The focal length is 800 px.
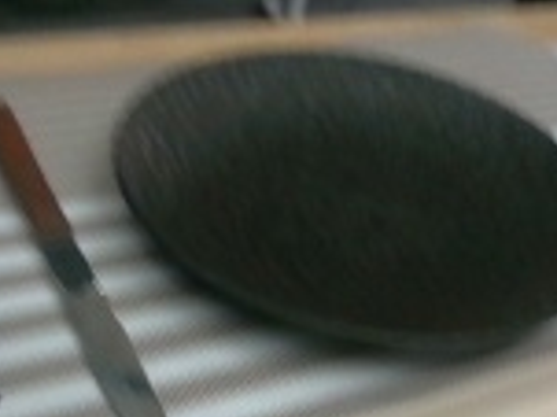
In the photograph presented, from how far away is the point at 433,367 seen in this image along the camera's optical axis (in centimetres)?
27.9

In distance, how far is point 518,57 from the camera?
0.52 meters

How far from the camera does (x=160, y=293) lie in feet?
0.95

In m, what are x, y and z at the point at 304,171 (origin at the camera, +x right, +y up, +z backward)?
(0.012, 0.016, -0.354)

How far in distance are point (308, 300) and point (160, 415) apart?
0.211 ft

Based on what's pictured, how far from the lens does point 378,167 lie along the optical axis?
365 millimetres

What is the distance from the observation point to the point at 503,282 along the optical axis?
0.30 meters

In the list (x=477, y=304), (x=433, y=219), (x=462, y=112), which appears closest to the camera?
(x=477, y=304)

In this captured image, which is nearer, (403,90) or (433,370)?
(433,370)

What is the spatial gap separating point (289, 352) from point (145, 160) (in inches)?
4.02

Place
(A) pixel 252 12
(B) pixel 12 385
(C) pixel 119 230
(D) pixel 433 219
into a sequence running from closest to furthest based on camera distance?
(B) pixel 12 385 → (C) pixel 119 230 → (D) pixel 433 219 → (A) pixel 252 12

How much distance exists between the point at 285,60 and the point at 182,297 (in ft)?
0.54

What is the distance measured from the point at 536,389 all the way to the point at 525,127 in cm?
16.3

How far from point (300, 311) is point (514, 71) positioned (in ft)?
0.96

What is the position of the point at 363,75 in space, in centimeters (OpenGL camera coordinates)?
(4.4, 6.8, -41.3)

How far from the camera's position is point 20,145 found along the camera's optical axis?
1.107 feet

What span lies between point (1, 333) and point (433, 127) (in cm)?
22.5

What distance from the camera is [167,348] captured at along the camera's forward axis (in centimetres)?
27.0

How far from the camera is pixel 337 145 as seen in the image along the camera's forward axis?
14.71 inches

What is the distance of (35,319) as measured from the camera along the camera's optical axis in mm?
272

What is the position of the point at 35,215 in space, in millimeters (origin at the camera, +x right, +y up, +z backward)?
(-92, -3, -304)

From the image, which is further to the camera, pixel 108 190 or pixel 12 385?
pixel 108 190

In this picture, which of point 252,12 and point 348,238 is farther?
point 252,12
